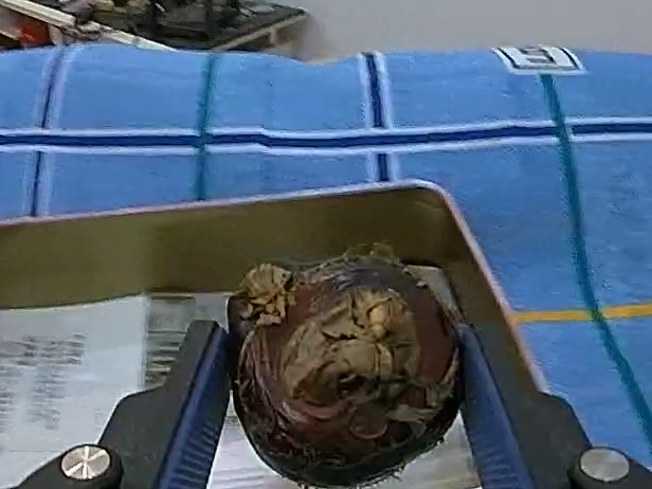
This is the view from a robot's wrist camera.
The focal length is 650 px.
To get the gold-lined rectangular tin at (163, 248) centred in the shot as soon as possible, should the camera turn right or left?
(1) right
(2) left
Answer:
2
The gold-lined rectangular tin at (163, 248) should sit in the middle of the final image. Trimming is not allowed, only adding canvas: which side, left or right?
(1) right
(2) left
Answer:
2
